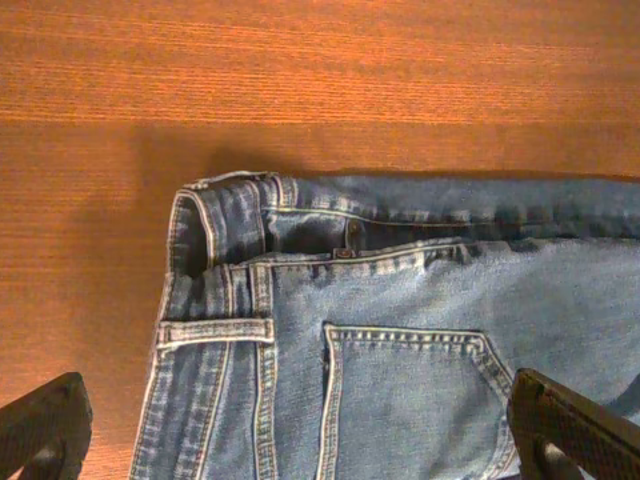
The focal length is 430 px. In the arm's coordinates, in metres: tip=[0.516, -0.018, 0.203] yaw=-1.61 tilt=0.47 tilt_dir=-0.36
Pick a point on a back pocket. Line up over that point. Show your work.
Back pocket: at (415, 426)
Going straight down, the gripper lands at: (257, 294)
Error right in the image: about 0.107 m
Error up in the image: about -0.091 m
Image right, in the arm's axes = (cos(yaw), sin(yaw)) = (cos(-1.61), sin(-1.61)) = (-0.039, -0.999)
Image up, in the arm's axes = (-sin(yaw), cos(yaw)) = (0.999, -0.039)
Move = error right * image right + error up * image up = 0.107 * (-0.039, -0.999) + (-0.091) * (0.999, -0.039) = (-0.095, -0.103) m
New position = tip + move = (0.516, -0.018) + (-0.095, -0.103) = (0.421, -0.121) m
Length of the move = sqrt((-0.095)^2 + (-0.103)^2) = 0.140 m
Lined up before moving (within 0.02 m)? 0.140 >= 0.02, so no
